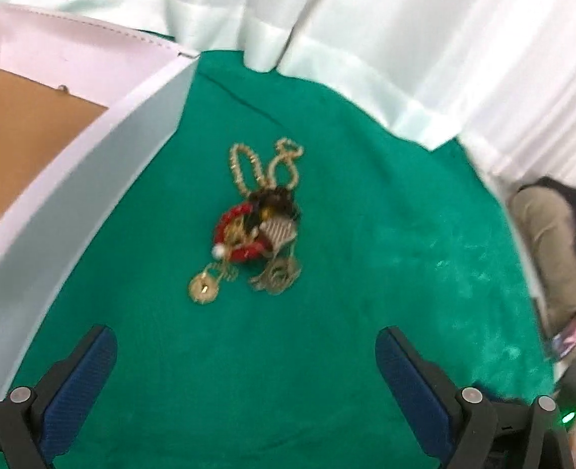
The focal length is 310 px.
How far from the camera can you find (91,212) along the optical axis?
0.189 metres

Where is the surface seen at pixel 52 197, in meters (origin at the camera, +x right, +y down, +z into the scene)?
(-0.117, -0.020, 0.122)

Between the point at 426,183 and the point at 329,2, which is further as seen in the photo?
the point at 426,183

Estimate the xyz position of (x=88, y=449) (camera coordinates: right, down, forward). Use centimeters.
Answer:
(-11.8, 13.4, 12.7)

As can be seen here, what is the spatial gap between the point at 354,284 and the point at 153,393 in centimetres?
21.7

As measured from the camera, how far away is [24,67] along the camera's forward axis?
24.2 cm

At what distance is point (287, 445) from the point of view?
7.55 inches

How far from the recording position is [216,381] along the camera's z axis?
0.198 m

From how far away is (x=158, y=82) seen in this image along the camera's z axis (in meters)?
0.204

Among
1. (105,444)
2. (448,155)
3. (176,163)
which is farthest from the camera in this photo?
(448,155)

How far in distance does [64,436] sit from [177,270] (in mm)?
184

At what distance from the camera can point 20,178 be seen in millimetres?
195

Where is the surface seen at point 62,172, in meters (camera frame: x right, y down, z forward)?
(-0.116, -0.033, 0.128)

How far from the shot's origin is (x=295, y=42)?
1.529 feet

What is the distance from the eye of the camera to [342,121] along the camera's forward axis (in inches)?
19.65

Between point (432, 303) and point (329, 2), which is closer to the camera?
point (432, 303)

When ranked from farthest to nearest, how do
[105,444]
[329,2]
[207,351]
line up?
[329,2] → [207,351] → [105,444]

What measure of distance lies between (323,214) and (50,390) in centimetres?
31.9

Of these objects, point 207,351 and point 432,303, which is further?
point 432,303

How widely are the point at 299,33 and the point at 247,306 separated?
45.5cm

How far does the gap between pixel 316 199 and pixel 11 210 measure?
1.004 ft

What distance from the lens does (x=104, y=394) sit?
15.5 cm

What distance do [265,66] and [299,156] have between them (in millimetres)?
217
